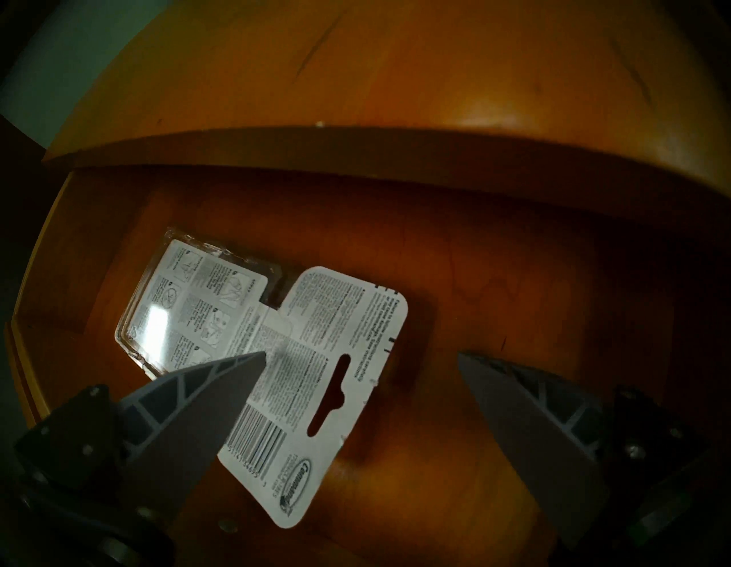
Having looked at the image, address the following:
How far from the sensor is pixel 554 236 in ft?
0.42

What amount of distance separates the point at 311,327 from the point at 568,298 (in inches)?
4.61

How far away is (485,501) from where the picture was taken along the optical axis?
0.10m

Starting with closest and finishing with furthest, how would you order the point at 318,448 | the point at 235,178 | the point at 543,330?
the point at 318,448, the point at 543,330, the point at 235,178

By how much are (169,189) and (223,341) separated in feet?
0.64

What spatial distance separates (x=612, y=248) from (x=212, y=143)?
0.17 m

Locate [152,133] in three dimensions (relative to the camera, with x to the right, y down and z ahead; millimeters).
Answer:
(-72, -51, 83)

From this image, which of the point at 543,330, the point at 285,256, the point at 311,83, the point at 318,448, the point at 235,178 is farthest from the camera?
the point at 235,178

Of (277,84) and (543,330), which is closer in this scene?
(277,84)

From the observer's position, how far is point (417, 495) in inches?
4.38

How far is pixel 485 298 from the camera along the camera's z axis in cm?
12.9

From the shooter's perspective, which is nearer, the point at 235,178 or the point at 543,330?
the point at 543,330

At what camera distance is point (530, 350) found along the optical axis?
116 millimetres

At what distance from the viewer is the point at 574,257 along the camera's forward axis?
122 millimetres

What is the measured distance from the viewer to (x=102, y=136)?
10.9cm

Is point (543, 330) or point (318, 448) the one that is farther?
point (543, 330)

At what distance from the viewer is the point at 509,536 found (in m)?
0.09

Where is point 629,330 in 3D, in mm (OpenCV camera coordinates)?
(120, 22, 104)

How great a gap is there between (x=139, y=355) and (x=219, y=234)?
0.320 ft

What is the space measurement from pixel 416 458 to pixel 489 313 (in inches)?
2.91

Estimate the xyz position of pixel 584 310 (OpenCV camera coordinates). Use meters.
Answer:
(0.101, 0.013, 0.114)

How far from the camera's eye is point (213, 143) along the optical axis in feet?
0.25

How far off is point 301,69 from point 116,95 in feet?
0.53
